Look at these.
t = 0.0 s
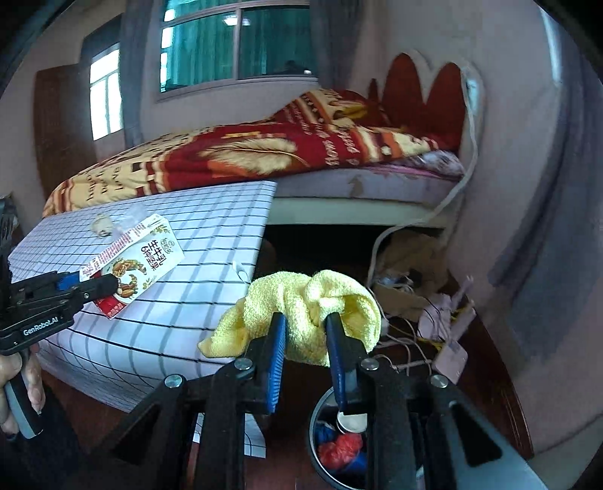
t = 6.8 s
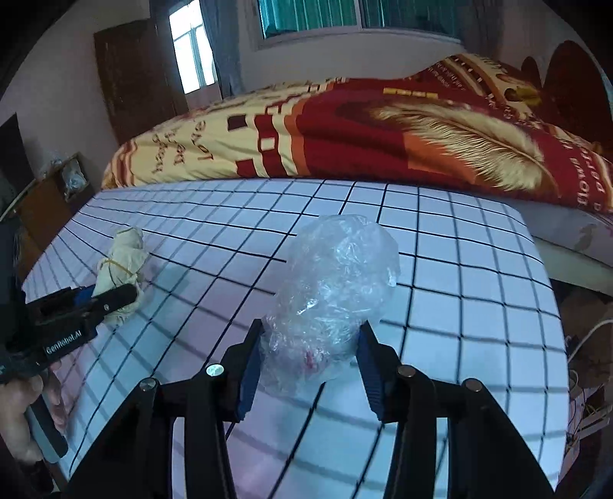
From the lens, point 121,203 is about forty-five centimetres away.
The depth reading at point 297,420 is thirteen centimetres.
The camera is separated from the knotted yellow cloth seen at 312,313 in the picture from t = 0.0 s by twelve centimetres.
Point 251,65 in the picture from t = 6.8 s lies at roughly one hundred thirty-seven centimetres from the camera.
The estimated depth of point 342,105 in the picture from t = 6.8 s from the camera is thirty-three centimetres.
